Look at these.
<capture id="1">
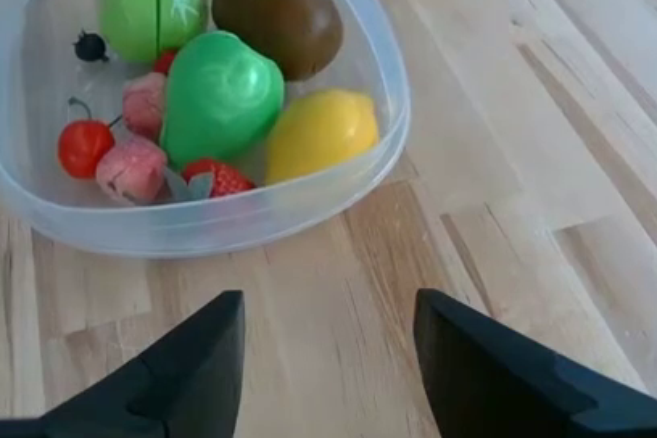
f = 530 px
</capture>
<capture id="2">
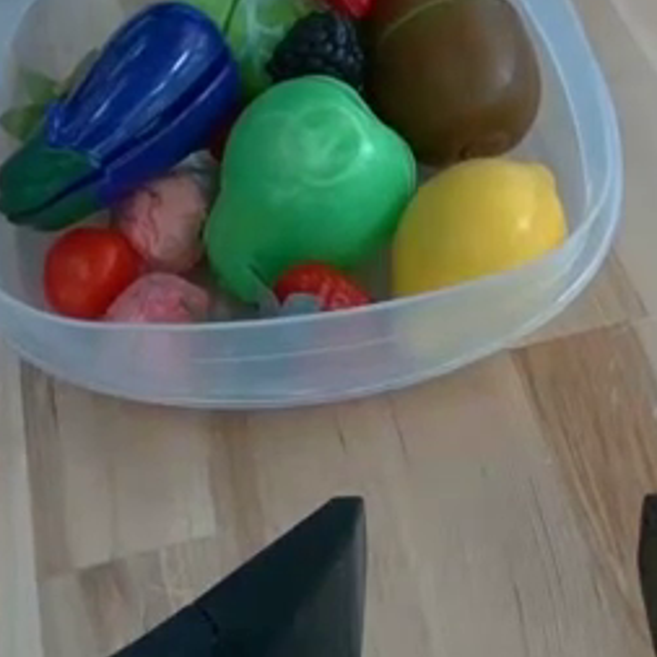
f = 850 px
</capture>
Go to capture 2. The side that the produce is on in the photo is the right.
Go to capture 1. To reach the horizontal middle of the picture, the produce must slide right.
